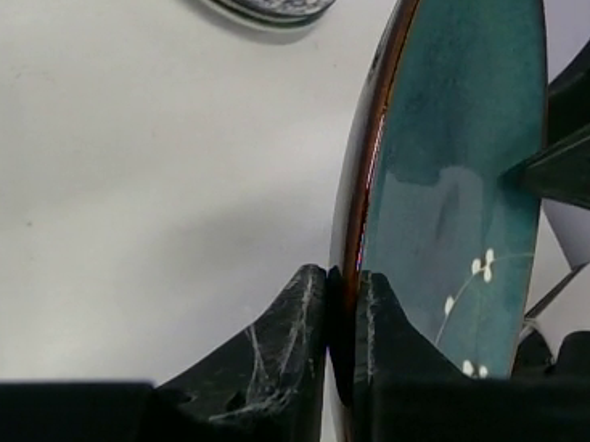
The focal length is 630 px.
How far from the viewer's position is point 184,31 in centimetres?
56.3

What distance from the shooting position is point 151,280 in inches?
18.82

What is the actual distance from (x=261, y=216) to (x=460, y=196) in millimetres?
323

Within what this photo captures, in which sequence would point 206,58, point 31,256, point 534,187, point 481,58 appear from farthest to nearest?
point 206,58
point 31,256
point 534,187
point 481,58

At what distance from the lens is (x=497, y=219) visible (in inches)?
10.67

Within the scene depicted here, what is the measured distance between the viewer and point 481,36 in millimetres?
220

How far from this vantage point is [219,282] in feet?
1.67

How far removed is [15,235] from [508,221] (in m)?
0.32

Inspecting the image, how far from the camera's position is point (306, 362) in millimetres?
91

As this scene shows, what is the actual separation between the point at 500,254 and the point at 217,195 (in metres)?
0.30

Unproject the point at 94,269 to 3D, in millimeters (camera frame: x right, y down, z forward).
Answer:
(-138, 33, 456)

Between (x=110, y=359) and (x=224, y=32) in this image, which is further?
(x=224, y=32)

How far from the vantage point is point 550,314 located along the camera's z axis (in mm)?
746

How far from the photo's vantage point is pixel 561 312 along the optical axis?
76.0 centimetres

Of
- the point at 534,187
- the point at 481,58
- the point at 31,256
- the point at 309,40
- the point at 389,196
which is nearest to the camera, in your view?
the point at 389,196

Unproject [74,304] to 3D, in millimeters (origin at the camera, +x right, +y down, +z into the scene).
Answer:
(-146, 56, 442)

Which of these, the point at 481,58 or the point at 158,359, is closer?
the point at 481,58

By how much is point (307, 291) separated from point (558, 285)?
2.474 ft

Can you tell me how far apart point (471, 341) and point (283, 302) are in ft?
0.56

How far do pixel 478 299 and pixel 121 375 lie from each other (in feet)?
0.89

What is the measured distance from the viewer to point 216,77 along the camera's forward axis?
1.867 feet

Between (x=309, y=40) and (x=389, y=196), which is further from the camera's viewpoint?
(x=309, y=40)

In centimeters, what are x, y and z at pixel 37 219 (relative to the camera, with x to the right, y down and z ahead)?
(-17.1, -0.1, 44.5)
